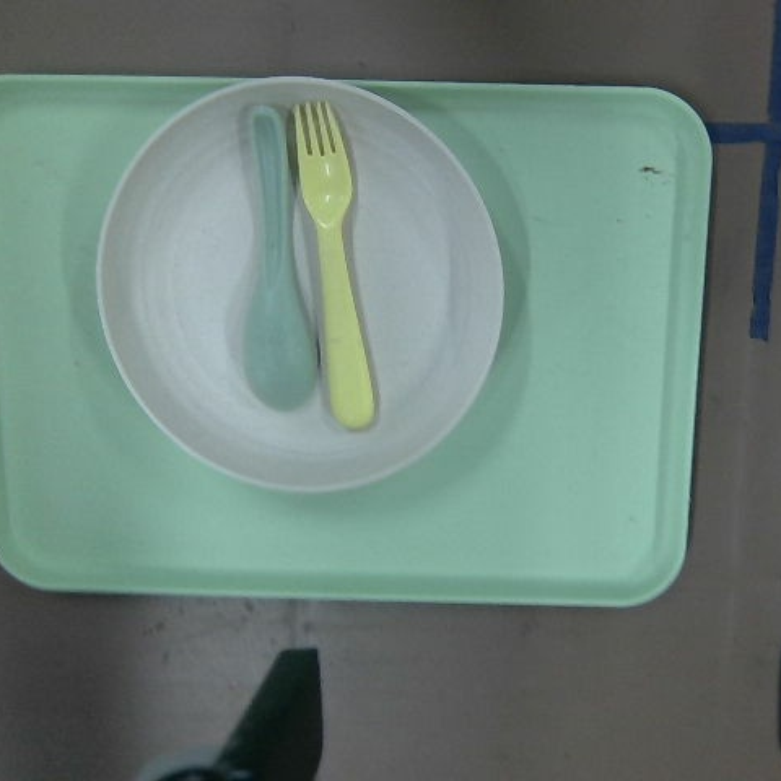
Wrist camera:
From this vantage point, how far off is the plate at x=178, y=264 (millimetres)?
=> 381
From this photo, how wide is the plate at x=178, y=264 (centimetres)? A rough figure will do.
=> 20
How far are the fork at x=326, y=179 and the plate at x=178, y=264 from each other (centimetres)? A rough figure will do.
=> 9
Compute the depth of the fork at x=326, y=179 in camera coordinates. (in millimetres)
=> 369
